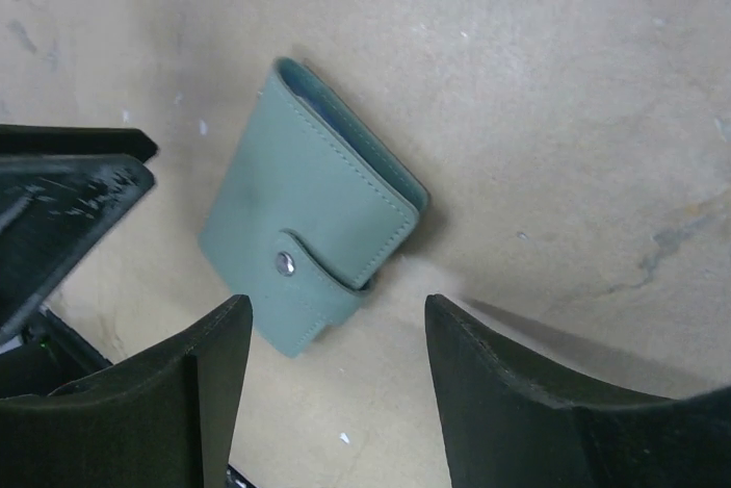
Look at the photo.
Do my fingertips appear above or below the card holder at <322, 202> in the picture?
In the picture, the fingertips are below the card holder at <322, 202>.
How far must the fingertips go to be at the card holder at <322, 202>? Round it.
I estimate 4 cm.
